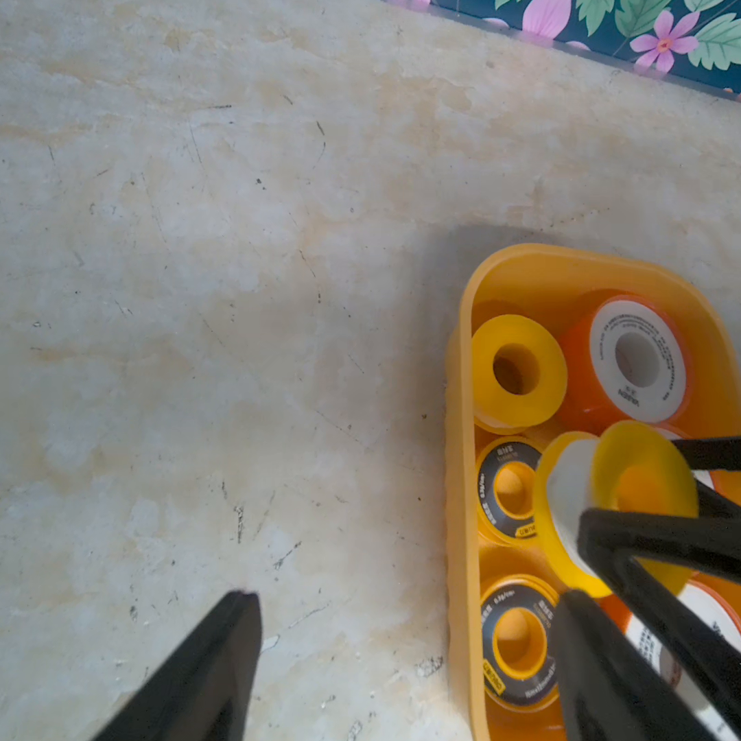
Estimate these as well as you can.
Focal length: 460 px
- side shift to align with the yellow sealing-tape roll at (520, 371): Right 0.06 metres.
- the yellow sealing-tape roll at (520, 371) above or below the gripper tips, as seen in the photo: Above.
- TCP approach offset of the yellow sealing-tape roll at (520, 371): 0.17 metres.
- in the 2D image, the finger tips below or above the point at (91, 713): Above.
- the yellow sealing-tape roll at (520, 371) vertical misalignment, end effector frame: Down 0.04 metres.
